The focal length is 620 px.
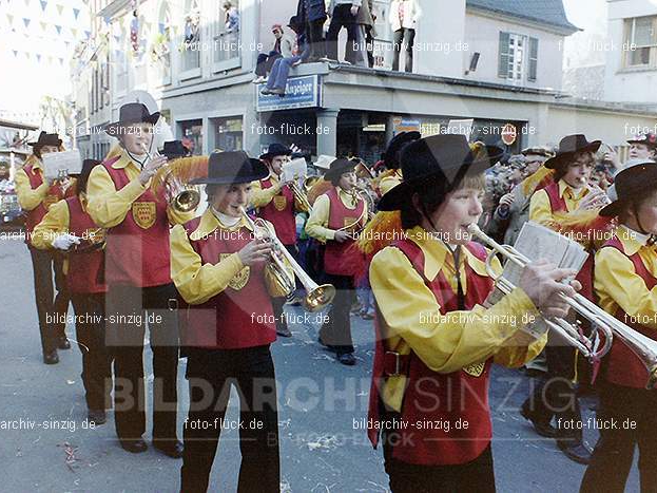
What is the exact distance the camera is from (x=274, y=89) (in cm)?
1353

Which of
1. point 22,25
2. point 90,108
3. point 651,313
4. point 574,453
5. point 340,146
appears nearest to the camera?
point 651,313

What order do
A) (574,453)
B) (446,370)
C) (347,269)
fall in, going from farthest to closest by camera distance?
(347,269), (574,453), (446,370)

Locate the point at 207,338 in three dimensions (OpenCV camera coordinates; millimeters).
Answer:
(-640, 485, 3273)

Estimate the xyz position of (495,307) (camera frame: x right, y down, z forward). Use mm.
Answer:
(549, 201, 2021)

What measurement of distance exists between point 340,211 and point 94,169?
2.82m

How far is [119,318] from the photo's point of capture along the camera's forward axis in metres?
4.30

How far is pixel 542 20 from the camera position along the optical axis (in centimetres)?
2075

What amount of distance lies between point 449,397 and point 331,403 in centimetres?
293

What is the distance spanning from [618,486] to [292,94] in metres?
11.8

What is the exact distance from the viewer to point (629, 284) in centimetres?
285

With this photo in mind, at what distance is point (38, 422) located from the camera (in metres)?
4.71

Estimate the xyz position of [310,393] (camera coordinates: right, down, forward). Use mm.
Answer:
(-156, 1279, 5387)

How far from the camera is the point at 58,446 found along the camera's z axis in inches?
170

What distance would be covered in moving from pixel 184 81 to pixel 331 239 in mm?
14994

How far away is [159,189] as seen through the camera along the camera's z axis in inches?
166

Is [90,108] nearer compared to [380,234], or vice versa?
[380,234]

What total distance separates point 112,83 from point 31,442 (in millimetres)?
28423

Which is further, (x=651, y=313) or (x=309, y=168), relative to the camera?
(x=309, y=168)

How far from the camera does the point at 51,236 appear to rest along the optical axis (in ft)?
15.6

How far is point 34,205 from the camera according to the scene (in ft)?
20.4

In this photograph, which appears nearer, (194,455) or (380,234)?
(380,234)

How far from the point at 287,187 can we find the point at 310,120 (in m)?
8.08
